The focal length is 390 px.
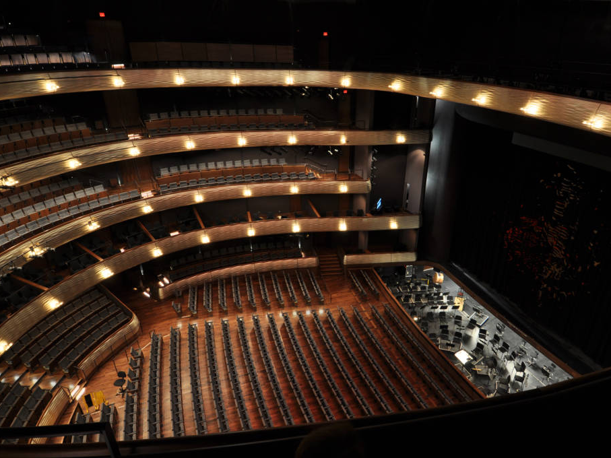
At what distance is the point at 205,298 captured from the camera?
14.0 meters

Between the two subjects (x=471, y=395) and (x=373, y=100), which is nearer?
(x=471, y=395)

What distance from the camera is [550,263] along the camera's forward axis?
10776mm

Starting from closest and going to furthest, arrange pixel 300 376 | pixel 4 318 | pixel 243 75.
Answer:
pixel 4 318
pixel 300 376
pixel 243 75

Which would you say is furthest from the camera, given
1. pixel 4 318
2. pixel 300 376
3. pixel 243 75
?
pixel 243 75

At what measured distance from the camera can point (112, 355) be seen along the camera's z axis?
11490 millimetres

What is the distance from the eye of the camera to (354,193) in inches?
650

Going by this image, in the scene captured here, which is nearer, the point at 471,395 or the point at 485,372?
the point at 471,395

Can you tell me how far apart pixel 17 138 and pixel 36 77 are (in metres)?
2.07

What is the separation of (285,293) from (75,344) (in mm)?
6868

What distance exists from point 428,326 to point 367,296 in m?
2.46

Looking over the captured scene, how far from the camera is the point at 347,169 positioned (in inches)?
667

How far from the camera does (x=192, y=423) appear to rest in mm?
9475

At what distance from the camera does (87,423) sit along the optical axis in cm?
125

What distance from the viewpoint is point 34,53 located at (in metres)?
11.6

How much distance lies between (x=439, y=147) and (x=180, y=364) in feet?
37.5

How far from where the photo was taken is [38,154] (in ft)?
37.2

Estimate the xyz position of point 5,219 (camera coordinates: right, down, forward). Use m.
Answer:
(-8.03, -0.24, 10.71)

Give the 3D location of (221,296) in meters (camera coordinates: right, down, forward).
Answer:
(-3.01, 2.43, 14.15)

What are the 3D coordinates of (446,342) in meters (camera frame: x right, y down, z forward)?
(4.82, 3.88, 13.06)

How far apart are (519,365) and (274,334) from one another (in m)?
7.75

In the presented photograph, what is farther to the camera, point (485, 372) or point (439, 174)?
point (439, 174)

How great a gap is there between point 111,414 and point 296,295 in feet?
23.7
